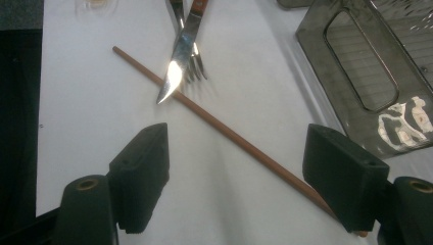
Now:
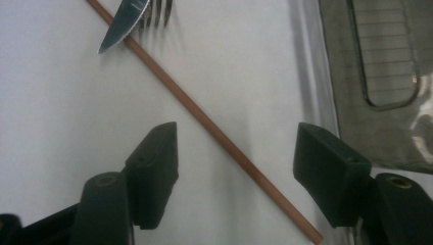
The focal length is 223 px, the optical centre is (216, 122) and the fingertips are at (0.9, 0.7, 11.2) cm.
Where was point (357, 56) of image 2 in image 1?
[347, 82]
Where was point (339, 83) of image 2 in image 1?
[338, 104]
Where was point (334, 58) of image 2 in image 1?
[328, 87]
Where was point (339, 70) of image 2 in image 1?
[334, 95]
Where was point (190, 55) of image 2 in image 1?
[223, 98]
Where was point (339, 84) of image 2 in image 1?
[338, 104]
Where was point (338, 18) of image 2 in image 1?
[323, 61]
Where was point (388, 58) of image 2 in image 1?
[367, 82]
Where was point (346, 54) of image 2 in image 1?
[337, 83]
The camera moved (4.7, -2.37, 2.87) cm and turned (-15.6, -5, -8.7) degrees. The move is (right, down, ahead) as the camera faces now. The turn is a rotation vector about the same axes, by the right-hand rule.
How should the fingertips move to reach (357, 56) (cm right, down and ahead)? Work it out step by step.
In image 1: (347, 82)
Lens distortion: small
With the camera's turn undone = (347, 82) rotated by (15.6, 5, 8.7) degrees = (397, 36)
Shift in x = 397 − 357 = 40 px
Pixels from centre = 397 − 216 = 181 px
Depth = (focal length × move right − pixels from centre × move ahead) ÷ shift = (223 × 4.7 − 181 × 2.87) ÷ 40 = (1048.1 − 519.47) ÷ 40 = 528.63 ÷ 40 = 13.2 cm
Right of the camera ≈ 8.5 cm
Down from the camera ≈ -4.0 cm
Offset = (right, down, depth) − fingertips = (8.5, -4.0, 13.2) − (0.9, 0.7, 11.2) = (7.6, -4.7, 2.0) cm
If I closed now, would that point be between the fingertips? no
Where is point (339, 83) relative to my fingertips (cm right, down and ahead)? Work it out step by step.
In image 1: (338, 104)
Lens distortion: small
With the camera's turn undone = (338, 104) rotated by (15.6, 5, 8.7) degrees = (378, 60)
Shift in x = 378 − 339 = 39 px
Pixels from centre = 378 − 216 = 162 px
Depth = (focal length × move right − pixels from centre × move ahead) ÷ shift = (223 × 4.7 − 162 × 2.87) ÷ 39 = (1048.1 − 464.94) ÷ 39 = 583.16 ÷ 39 = 15.0 cm
Right of the camera = (x − centre x) × depth ÷ focal length = (339 − 216) × 15.0 ÷ 223 = 8.3 cm
Down from the camera = (y − centre y) × depth ÷ focal length = (83 − 122) × 15.0 ÷ 223 = -2.6 cm
Offset = (right, down, depth) − fingertips = (8.3, -2.6, 15.0) − (0.9, 0.7, 11.2) = (7.4, -3.3, 3.8) cm
If I closed now, would that point be between the fingertips? no
